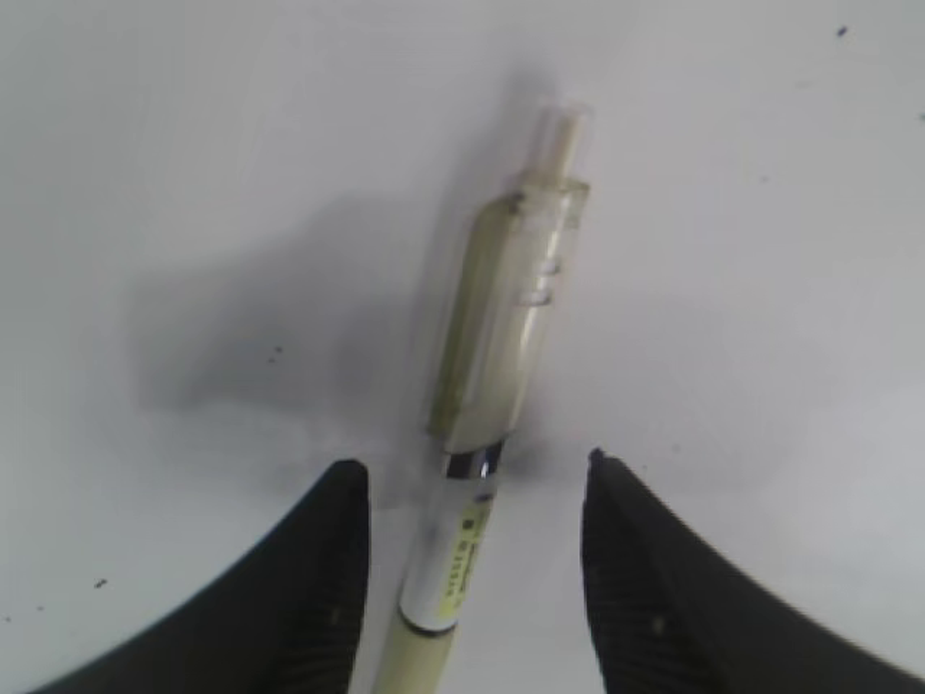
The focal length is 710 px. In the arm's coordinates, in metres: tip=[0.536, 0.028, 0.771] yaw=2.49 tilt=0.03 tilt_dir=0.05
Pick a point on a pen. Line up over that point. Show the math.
Pen: pixel (486, 420)
Going straight down, the gripper lands at: (476, 508)
Error right in the picture ~ 0.001 m
Error up in the picture ~ 0.016 m
Picture right, in the arm's axes = (cos(yaw), sin(yaw)) = (cos(2.49), sin(2.49)) = (-0.795, 0.606)
Picture up, in the arm's axes = (-sin(yaw), cos(yaw)) = (-0.606, -0.795)
Move = error right * picture right + error up * picture up = 0.001 * (-0.795, 0.606) + 0.016 * (-0.606, -0.795) = (-0.010, -0.012) m
New position = tip + move = (0.536, 0.028) + (-0.010, -0.012) = (0.526, 0.016) m
Length of the move = sqrt((-0.010)**2 + (-0.012)**2) = 0.016 m
Lined up before moving (within 0.02 m)? 0.016 < 0.02, so yes
